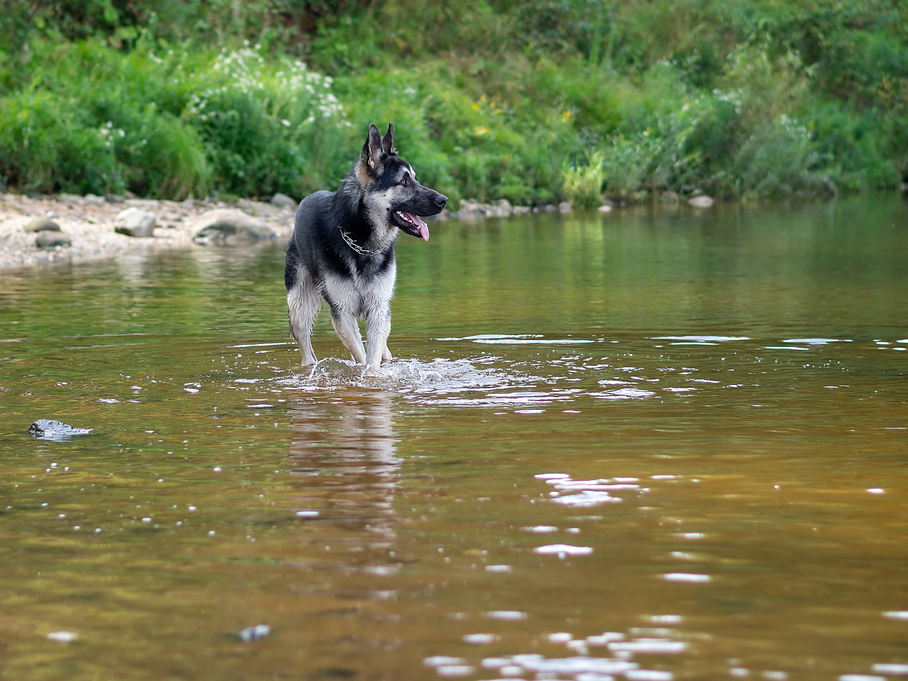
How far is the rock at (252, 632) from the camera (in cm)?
344.5
